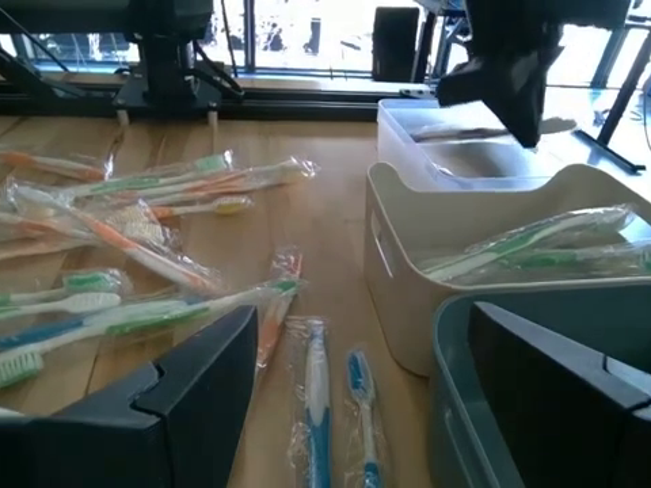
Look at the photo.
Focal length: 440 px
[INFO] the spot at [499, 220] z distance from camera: 36.2 cm.
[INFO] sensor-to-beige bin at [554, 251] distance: 29.4 cm.
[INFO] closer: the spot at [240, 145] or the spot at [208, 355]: The spot at [208, 355].
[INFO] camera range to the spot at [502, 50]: 32.8 cm.
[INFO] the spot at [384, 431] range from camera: 23.3 cm.
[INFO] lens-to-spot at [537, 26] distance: 31.9 cm.
